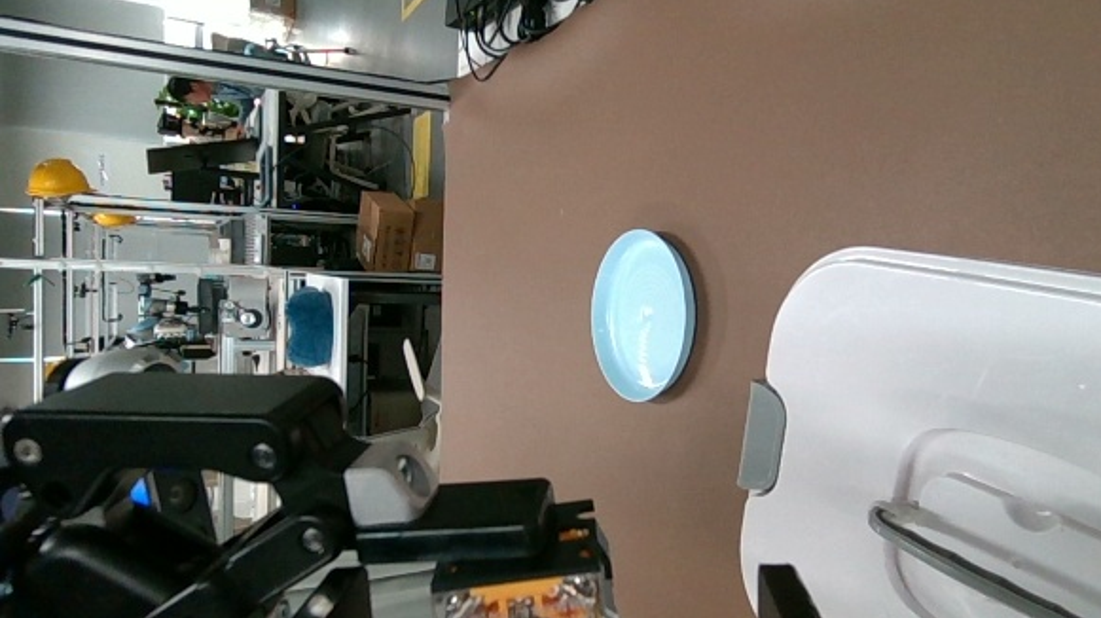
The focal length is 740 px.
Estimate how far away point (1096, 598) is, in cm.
27.6
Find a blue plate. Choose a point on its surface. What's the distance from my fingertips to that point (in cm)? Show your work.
Where the fingertips would meet: pixel (562, 584), depth ≈ 16.4 cm
Blue plate: pixel (641, 313), depth ≈ 79.1 cm
Ahead = object depth − fingertip depth = 79.1 − 16.4 = 62.7 cm
Right of the fingertips ≈ 4.4 cm
Down from the fingertips ≈ -6.4 cm
Distance = √(ahead² + right² + down²) = √(62.7² + 4.4² + (-6.4)²) = 63.2 cm
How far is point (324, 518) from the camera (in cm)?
16.1
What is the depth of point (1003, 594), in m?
0.275
